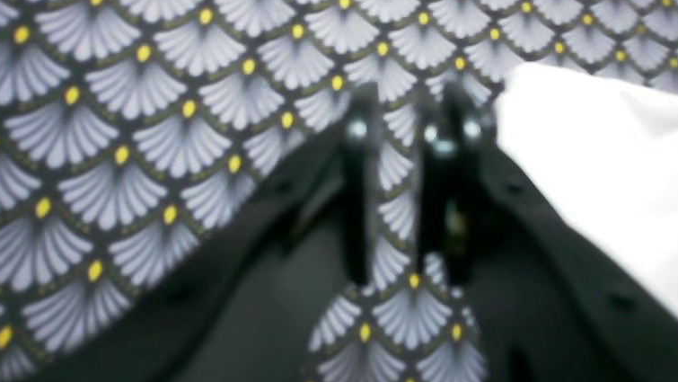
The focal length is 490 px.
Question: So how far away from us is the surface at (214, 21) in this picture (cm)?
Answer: 19.7 centimetres

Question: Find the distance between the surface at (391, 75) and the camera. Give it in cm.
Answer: 20.8 centimetres

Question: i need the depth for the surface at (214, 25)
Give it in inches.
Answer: 7.7 inches

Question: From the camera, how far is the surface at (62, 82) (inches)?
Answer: 7.2 inches

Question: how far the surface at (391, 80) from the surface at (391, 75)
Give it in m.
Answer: 0.003 metres

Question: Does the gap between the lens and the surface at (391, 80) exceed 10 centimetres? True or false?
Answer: True

